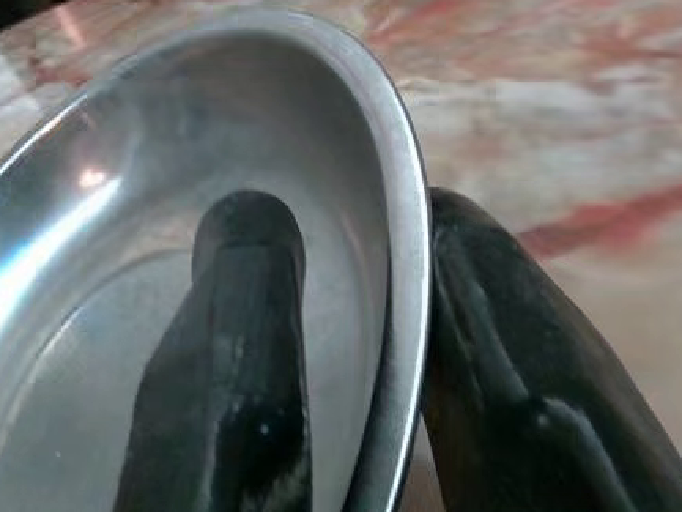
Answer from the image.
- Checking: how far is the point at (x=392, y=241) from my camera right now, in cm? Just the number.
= 7.9
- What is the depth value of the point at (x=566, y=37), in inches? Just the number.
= 11.5
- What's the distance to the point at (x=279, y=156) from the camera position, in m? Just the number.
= 0.152
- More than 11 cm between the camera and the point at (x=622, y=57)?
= Yes.
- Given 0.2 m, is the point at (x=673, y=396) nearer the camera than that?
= Yes.
